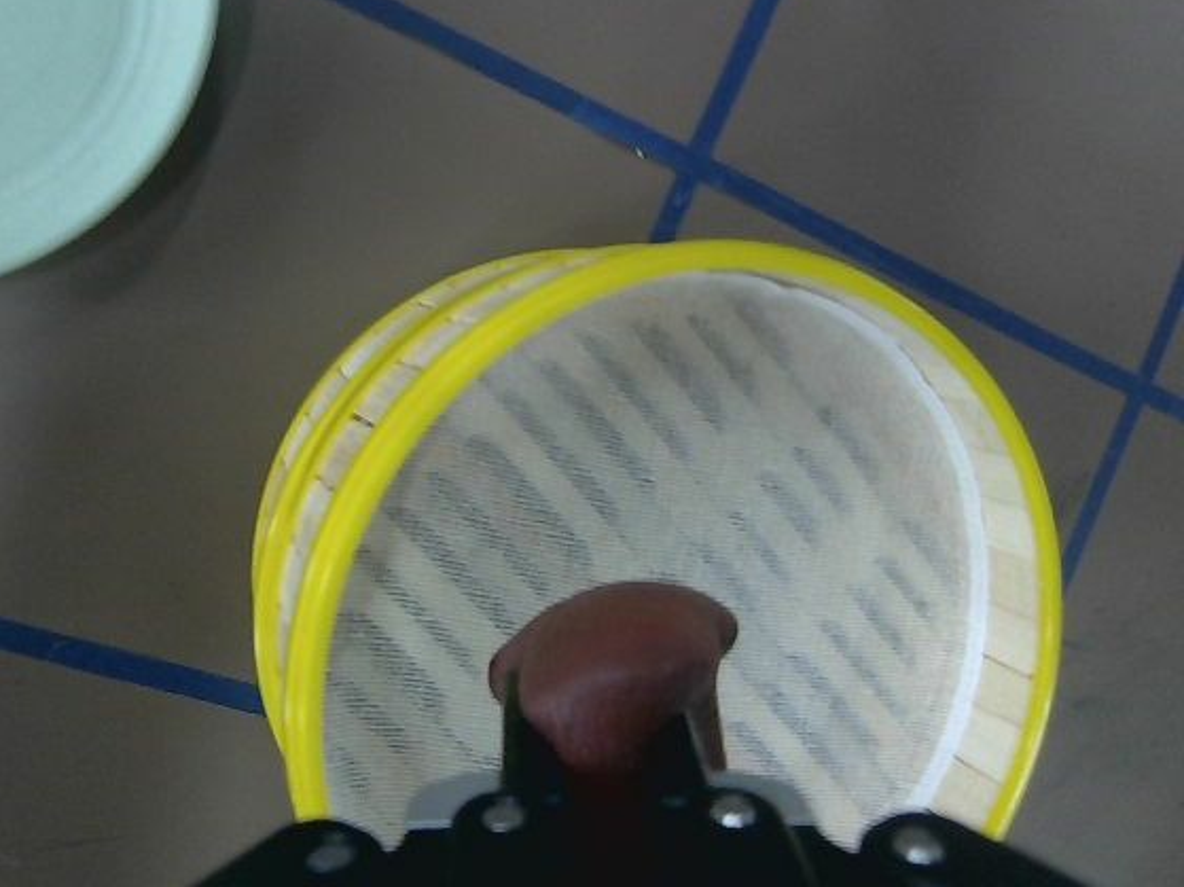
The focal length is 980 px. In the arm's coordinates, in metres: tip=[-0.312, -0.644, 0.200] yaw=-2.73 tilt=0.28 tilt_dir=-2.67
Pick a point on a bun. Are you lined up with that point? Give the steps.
Bun: pixel (613, 672)
Spot straight below the gripper: (451, 564)
Error right in the picture ~ -0.003 m
Error up in the picture ~ 0.018 m, ignoring height (the point only appears below the landing spot because of the viewpoint)
Picture right, in the arm's axes = (cos(yaw), sin(yaw)) = (cos(-2.73), sin(-2.73)) = (-0.916, -0.400)
Picture up, in the arm's axes = (-sin(yaw), cos(yaw)) = (0.400, -0.916)
Move = error right * picture right + error up * picture up = -0.003 * (-0.916, -0.400) + 0.018 * (0.400, -0.916) = (0.010, -0.015) m
Target = tip + move = (-0.312, -0.644) + (0.010, -0.015) = (-0.302, -0.659) m
Distance to move = sqrt(0.010**2 + (-0.015)**2) = 0.018 m
Lined up (within 0.02 m)? 0.018 < 0.02, so yes
